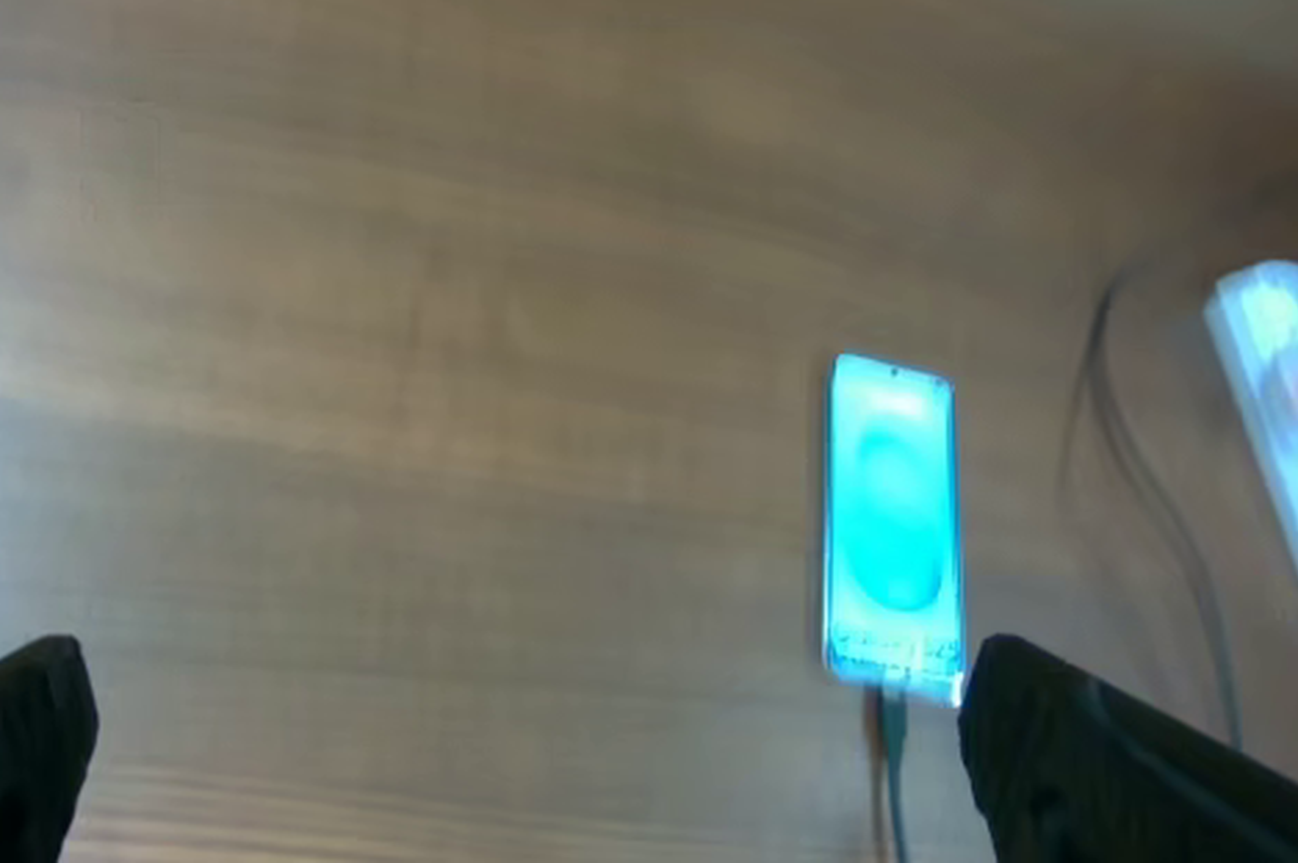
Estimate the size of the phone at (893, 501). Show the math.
True size ≈ 15.1 cm
Endpoints: (893, 366), (893, 687)
Apparent size = 687 - 366 = 321 px
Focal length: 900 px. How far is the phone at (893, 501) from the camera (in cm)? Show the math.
Distance from the camera = focal length · true size / apparent size = 900 · 15.1 / 321 = 42.3 cm
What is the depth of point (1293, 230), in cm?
59.5
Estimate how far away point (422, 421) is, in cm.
37.2
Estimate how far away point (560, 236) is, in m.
0.421
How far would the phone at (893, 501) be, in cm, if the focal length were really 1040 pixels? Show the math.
Distance from the camera = focal length · true size / apparent size = 1040 · 15.1 / 321 = 48.9 cm
